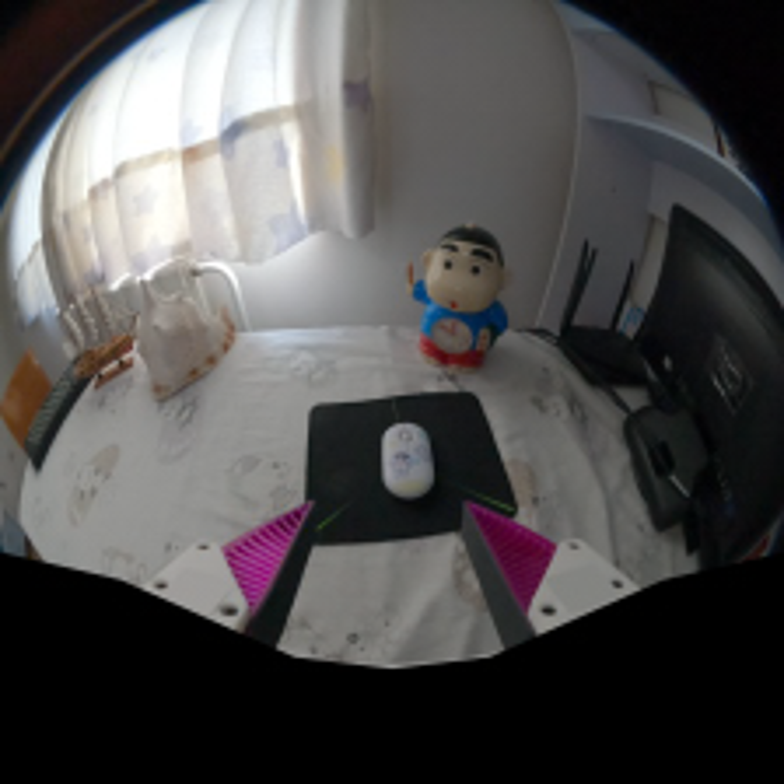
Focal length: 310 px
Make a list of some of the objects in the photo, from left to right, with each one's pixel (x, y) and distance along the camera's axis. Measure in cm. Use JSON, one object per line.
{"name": "white cloth bag", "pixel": [176, 341], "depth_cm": 40.7}
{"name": "black mouse pad", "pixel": [344, 484], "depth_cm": 35.4}
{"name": "white computer mouse", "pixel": [407, 470], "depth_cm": 33.8}
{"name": "cartoon boy figurine", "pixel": [463, 281], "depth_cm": 37.1}

